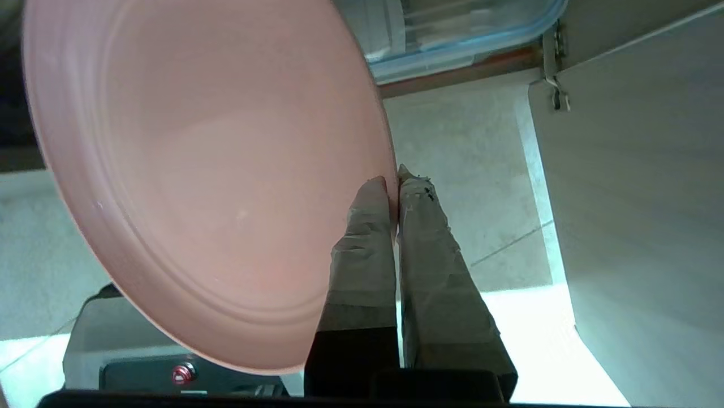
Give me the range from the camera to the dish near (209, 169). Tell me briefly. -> The camera is 194 millimetres from the dish near (209, 169).
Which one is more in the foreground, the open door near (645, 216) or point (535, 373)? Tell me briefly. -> It looks like the open door near (645, 216) is nearer.
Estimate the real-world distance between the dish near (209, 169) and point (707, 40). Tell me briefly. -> roughly 278 millimetres
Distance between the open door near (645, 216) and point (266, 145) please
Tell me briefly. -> They're about 312 millimetres apart.
